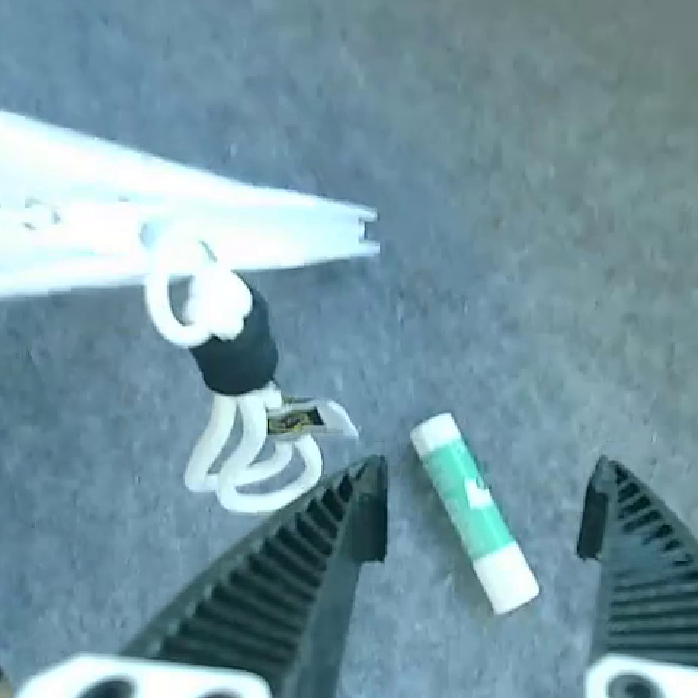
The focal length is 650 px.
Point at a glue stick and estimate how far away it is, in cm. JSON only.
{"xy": [502, 570], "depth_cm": 25.8}
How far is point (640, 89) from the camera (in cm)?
37.7
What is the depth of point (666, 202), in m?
0.346
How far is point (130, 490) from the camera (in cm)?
26.2
